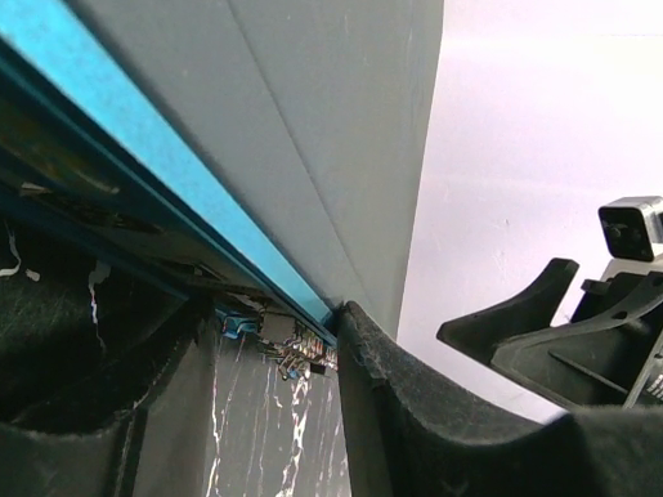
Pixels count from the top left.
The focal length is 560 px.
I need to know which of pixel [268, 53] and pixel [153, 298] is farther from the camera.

pixel [153, 298]

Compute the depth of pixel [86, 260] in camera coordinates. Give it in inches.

4.2

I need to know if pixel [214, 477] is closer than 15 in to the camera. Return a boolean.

true

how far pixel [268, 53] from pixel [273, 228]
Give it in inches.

1.0

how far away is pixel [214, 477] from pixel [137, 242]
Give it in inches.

5.1

